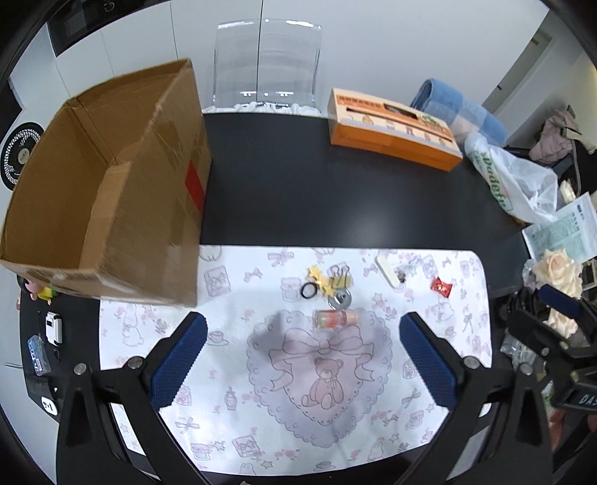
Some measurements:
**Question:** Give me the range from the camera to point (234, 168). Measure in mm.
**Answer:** 405 mm from the camera.

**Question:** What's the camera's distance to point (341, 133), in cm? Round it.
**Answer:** Somewhere near 43 cm.

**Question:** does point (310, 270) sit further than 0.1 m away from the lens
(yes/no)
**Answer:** yes

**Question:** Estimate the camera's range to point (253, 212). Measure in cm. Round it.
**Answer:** I'd say 38 cm.

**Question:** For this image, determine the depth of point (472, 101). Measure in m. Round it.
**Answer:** I'd estimate 0.53 m.

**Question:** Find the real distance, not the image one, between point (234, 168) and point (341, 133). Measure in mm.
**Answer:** I get 226 mm.

